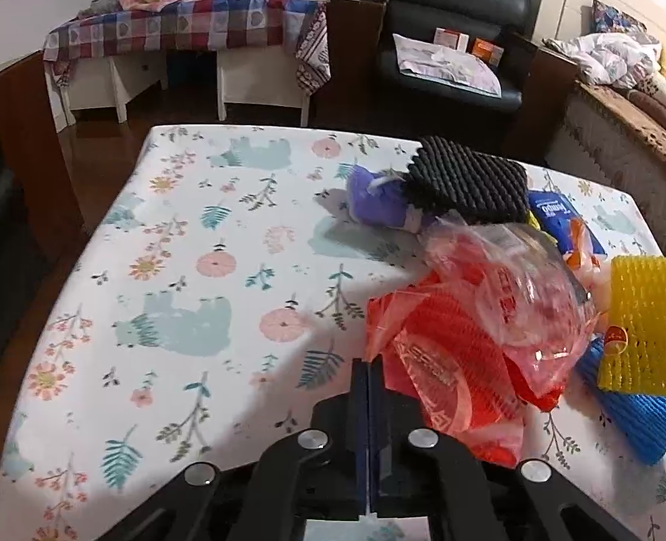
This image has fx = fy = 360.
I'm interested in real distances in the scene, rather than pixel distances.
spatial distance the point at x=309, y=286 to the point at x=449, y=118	1173 millimeters.
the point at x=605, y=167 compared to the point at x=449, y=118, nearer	The point at x=605, y=167.
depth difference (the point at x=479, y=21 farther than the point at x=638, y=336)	1113 millimeters.
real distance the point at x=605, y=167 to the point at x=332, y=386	1146 millimeters.
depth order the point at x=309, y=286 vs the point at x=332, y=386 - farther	The point at x=309, y=286.
